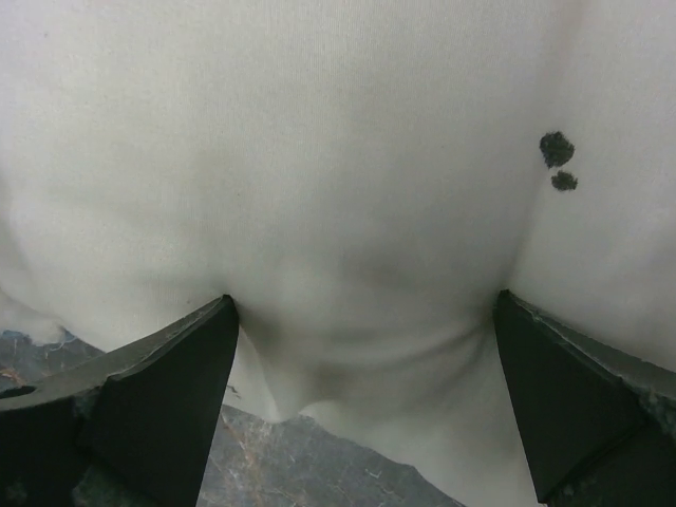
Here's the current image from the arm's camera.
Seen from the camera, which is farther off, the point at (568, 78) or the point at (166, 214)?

The point at (166, 214)

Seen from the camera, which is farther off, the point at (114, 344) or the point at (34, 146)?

The point at (114, 344)

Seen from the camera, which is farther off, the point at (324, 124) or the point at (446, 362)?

The point at (446, 362)

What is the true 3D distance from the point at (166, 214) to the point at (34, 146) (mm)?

45 mm

